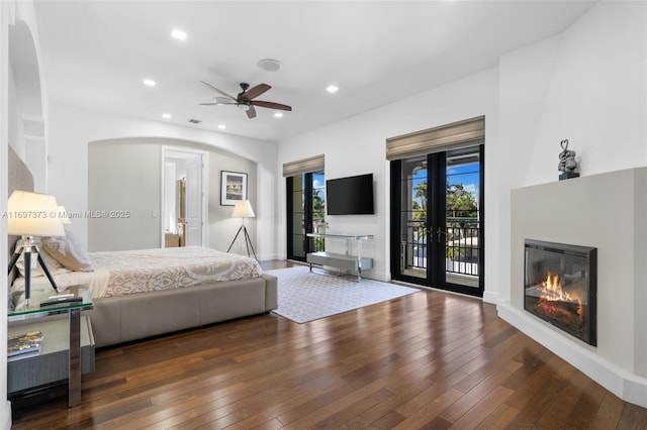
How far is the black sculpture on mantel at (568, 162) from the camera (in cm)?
274.0
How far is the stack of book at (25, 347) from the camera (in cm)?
192.0
